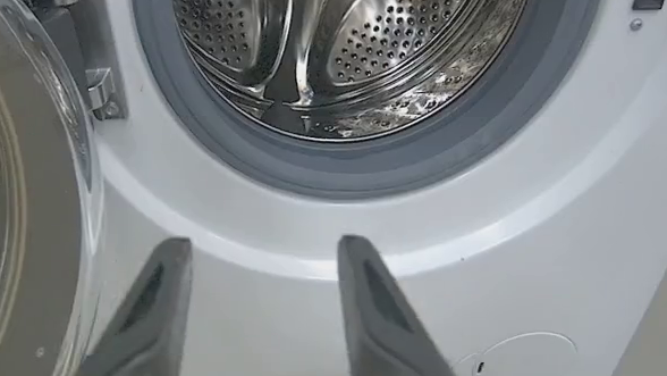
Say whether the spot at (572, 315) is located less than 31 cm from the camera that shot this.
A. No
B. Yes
A. No
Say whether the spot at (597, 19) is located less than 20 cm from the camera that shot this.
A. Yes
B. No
B. No
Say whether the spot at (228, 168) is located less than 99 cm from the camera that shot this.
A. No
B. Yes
B. Yes
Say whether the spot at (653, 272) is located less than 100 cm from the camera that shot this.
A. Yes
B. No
A. Yes
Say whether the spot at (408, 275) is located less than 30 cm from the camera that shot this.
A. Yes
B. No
B. No
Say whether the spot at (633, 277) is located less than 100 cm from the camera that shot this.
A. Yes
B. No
A. Yes
